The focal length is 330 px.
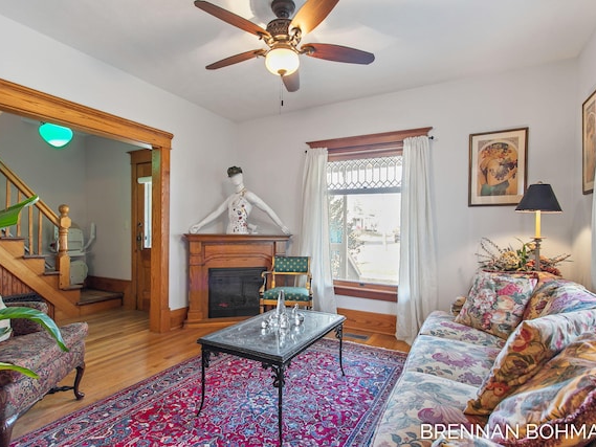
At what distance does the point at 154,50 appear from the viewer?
2930 millimetres

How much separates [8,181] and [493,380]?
567 centimetres

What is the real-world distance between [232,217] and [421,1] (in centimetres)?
303

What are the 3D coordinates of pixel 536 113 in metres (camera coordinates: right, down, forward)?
(2.28, -1.05, 3.23)

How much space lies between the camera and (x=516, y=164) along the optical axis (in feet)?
10.8

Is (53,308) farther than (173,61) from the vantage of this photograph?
Yes

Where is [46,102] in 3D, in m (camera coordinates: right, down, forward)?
(-2.14, -1.03, 2.76)

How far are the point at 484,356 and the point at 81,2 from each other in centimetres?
358

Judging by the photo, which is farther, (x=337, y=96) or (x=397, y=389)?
(x=337, y=96)

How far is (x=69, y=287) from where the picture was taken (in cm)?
449

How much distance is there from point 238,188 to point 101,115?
1.74 meters

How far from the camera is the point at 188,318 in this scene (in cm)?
405

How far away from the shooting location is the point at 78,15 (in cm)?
244

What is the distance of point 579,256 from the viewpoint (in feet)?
9.34

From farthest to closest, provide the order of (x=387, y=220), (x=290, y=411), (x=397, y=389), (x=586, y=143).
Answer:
(x=387, y=220), (x=586, y=143), (x=290, y=411), (x=397, y=389)

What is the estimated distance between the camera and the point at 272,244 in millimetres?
4364

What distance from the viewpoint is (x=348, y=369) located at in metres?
2.84

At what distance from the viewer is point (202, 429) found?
1.97 meters

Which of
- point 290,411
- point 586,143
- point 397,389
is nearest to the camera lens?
point 397,389

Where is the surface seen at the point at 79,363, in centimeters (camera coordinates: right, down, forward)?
(-154, 99, 228)

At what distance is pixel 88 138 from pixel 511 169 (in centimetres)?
633

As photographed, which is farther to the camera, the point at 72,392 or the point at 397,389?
the point at 72,392

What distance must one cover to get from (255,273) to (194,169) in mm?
1577
